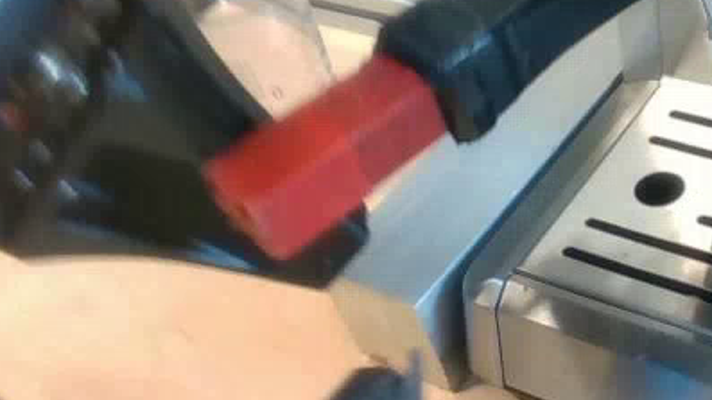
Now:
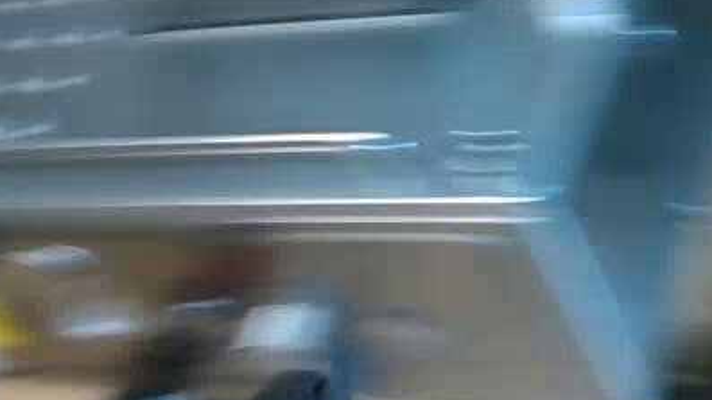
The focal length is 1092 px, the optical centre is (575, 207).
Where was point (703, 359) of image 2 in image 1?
out of view
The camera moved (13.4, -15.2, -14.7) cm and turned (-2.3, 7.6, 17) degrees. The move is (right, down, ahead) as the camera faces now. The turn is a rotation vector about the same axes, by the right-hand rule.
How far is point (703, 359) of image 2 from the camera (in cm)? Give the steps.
Same point in image 1: out of view, so can't triangulate
Depth by eye ≈ 48.6 cm
